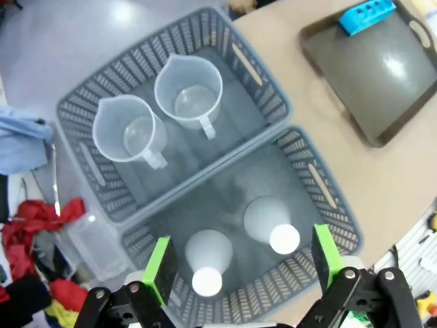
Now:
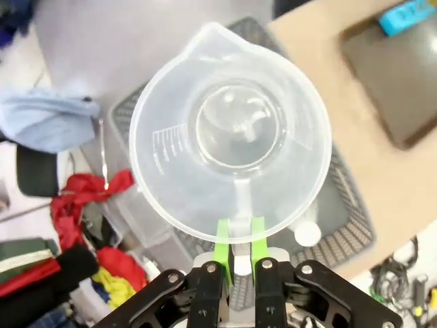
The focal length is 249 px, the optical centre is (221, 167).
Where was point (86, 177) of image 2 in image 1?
[38, 204]
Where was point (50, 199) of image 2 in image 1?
[1, 225]
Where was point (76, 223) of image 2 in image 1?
[28, 251]
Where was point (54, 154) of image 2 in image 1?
[6, 176]
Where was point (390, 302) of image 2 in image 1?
hidden
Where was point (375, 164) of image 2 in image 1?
[347, 165]
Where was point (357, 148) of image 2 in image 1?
[326, 148]
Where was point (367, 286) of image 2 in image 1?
hidden
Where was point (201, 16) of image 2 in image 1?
hidden
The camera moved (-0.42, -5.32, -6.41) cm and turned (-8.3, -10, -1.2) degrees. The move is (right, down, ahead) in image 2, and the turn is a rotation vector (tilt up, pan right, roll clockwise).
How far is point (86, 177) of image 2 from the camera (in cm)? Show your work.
In image 1: (38, 204)
Lens distortion: too large to triangulate
Estimated depth: about 147.2 cm
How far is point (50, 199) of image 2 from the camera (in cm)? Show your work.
In image 1: (1, 225)
Lens distortion: too large to triangulate
Estimated depth: about 159.9 cm
